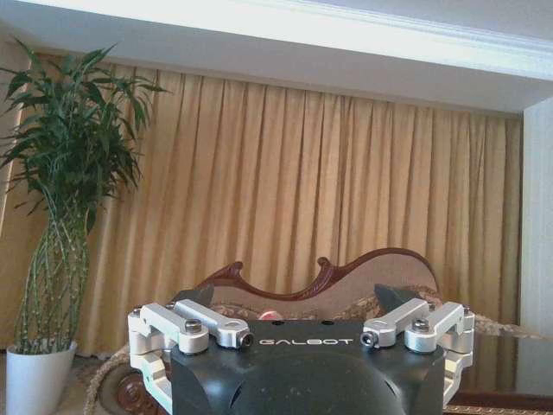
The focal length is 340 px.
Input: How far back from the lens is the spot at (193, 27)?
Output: 201.9 cm.
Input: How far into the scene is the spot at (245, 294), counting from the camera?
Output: 213.4 cm.
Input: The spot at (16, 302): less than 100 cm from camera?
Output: No.
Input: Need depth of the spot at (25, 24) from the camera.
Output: 218.1 cm.
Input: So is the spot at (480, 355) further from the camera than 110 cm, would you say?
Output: No.
